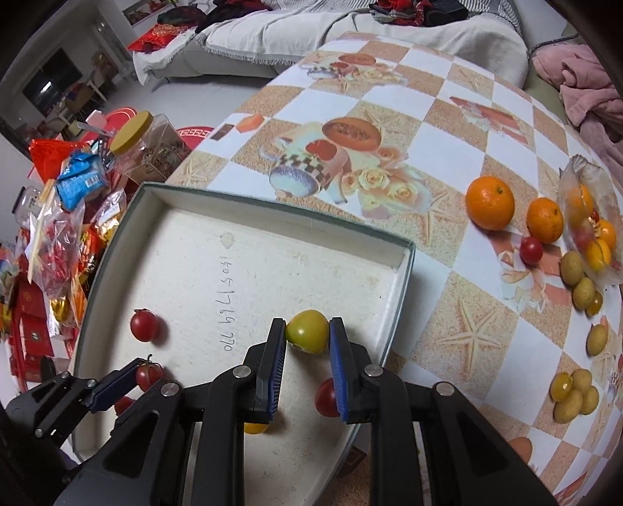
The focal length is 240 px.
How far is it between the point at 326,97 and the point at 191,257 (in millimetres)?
204

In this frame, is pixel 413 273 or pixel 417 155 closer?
pixel 413 273

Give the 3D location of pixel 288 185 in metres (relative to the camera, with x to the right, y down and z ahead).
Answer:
(-0.013, -0.061, 0.174)

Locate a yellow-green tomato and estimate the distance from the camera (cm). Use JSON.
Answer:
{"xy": [306, 331], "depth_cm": 10.8}

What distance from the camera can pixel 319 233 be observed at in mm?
138

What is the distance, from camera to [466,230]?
13.9 centimetres

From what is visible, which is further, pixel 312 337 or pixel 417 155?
pixel 417 155

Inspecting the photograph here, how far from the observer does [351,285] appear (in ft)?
0.458

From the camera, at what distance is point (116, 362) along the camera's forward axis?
147 millimetres

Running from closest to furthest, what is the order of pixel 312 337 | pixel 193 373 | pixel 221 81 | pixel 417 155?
pixel 312 337 < pixel 193 373 < pixel 417 155 < pixel 221 81

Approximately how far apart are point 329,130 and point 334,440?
9.12 inches

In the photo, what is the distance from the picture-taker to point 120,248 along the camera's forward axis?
0.156 m

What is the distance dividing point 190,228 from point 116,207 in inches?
15.28

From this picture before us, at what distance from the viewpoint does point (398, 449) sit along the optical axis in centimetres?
4.1

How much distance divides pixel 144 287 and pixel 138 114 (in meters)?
0.412

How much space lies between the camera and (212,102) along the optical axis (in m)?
1.196

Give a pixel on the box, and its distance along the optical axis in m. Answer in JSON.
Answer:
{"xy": [249, 248], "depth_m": 0.157}

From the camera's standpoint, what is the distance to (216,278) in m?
0.154

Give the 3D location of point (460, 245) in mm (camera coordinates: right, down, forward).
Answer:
(105, -13, 137)
